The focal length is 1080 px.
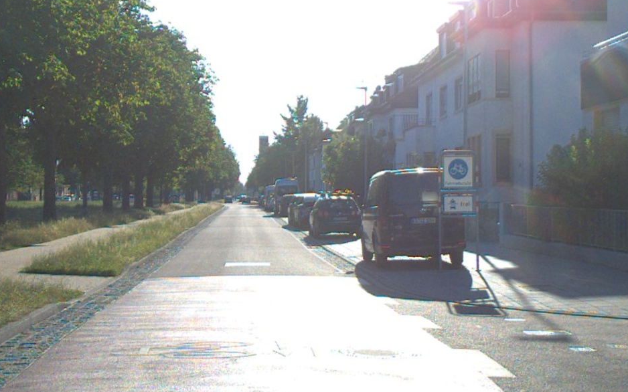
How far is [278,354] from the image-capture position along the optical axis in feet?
31.2

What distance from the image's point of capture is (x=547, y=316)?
1366 cm

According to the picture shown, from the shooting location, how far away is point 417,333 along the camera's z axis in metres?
11.4

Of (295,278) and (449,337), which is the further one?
(295,278)

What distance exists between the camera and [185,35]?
6619 centimetres

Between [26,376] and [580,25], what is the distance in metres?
33.4

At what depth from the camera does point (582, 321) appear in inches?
515

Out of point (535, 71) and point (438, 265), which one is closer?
point (438, 265)

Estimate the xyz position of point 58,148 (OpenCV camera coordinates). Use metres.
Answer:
(-11.91, -2.11, 49.93)

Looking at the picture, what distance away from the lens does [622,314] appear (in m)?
14.3

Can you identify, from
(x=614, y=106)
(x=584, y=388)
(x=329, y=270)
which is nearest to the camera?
(x=584, y=388)

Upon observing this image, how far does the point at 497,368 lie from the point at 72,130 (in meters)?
41.4

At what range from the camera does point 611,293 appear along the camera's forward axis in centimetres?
1626

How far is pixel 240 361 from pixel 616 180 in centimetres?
1422

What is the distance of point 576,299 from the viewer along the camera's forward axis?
15.6m

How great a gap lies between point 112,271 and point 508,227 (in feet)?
40.7

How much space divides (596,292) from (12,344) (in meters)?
9.29

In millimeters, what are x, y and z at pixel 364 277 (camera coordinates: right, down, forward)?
(920, 1433, 19836)

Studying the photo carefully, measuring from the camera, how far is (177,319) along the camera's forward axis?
12.3m

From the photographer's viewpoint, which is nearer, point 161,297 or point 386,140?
point 161,297

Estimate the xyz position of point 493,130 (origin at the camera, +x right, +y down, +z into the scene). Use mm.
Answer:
(6639, -2333, 40370)

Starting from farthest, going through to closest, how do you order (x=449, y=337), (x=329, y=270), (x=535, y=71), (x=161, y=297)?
(x=535, y=71), (x=329, y=270), (x=161, y=297), (x=449, y=337)

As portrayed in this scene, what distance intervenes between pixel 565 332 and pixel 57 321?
5733 mm
